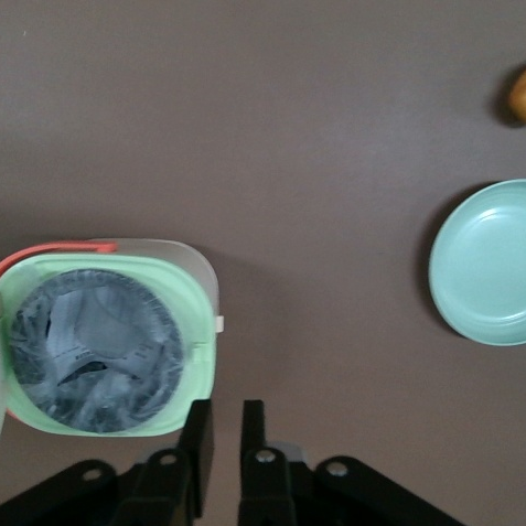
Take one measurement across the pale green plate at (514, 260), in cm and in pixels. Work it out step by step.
True size ≈ 19.9 cm
Edges: (514, 180), (514, 345)
Size in the image = 345 - 180 = 165 px
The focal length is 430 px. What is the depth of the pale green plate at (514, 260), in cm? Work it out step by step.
Distance = focal length * true size / size in the image = 430 * 19.9 / 165 = 51.9 cm
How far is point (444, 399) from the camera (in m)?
0.547
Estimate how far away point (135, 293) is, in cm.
34.0
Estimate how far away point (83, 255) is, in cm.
33.4
